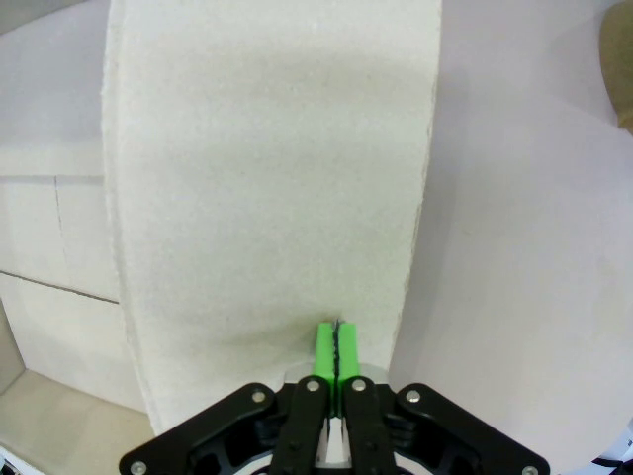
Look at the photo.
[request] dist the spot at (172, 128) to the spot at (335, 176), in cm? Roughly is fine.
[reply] 6 cm
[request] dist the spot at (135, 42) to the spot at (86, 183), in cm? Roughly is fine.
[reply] 16 cm
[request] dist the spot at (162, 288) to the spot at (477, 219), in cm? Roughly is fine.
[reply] 18 cm
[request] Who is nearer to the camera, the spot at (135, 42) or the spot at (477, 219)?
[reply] the spot at (135, 42)
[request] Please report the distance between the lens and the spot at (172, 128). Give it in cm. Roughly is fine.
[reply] 10 cm
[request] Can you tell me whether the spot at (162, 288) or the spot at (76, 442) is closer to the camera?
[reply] the spot at (162, 288)
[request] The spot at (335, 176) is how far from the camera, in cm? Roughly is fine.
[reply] 12 cm
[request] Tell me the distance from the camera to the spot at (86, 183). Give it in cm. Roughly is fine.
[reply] 21 cm
